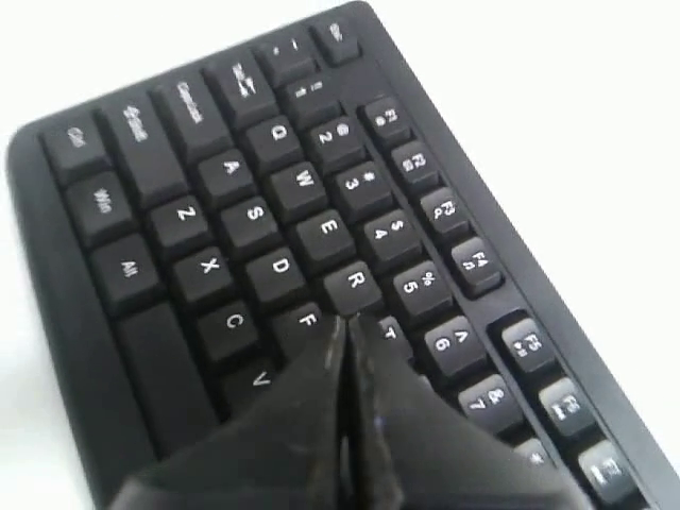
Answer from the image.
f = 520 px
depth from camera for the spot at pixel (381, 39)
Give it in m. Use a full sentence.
The distance from the camera to the spot at pixel (381, 39) is 0.190 m.

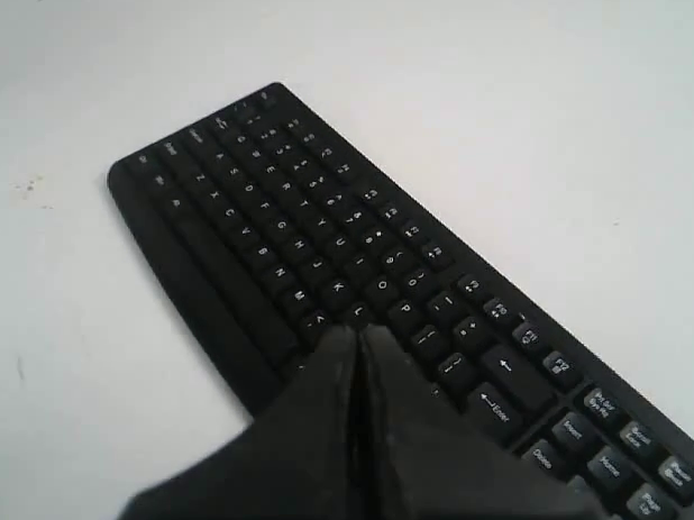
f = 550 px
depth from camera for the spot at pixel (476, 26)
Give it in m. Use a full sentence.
The distance from the camera to the spot at pixel (476, 26) is 0.464 m.

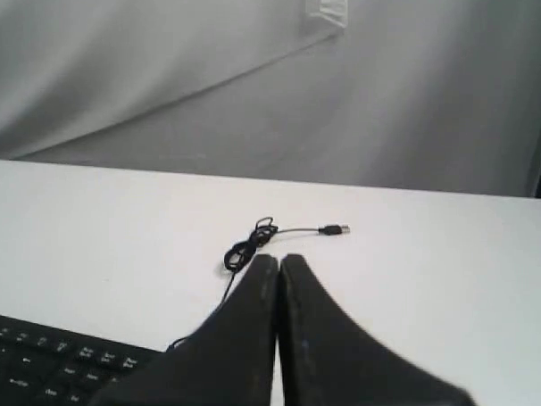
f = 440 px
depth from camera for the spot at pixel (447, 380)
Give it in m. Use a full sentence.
The distance from the camera to the spot at pixel (447, 380) is 0.356 m.

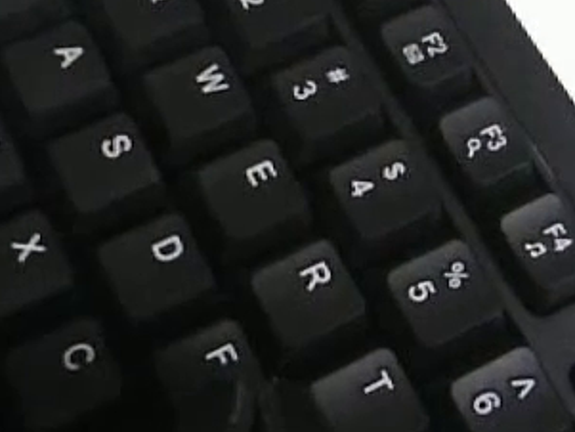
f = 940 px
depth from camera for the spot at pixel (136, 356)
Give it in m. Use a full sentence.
The distance from the camera to the spot at pixel (136, 356) is 0.140 m.

